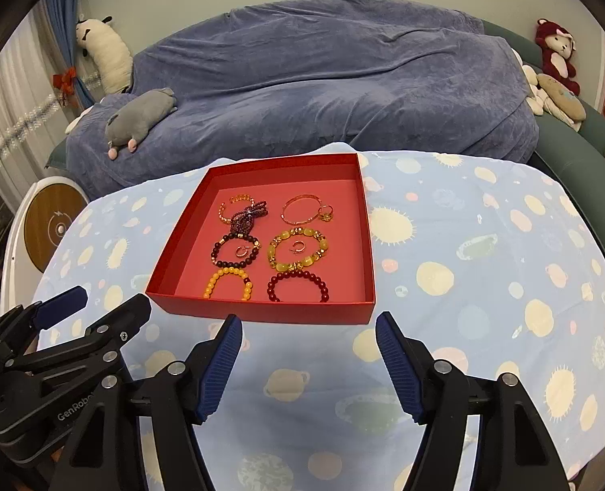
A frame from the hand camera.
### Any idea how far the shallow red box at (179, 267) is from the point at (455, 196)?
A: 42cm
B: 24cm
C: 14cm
A

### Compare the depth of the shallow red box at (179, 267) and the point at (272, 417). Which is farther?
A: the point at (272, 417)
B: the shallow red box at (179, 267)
B

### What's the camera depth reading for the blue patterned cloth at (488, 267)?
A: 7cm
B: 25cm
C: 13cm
B

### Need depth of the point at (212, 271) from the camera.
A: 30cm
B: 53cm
A

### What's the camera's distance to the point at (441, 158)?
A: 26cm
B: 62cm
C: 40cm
C

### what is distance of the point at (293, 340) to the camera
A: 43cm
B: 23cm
B

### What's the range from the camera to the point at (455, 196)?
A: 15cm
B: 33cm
B

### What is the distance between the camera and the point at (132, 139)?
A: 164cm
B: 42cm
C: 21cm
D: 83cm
D

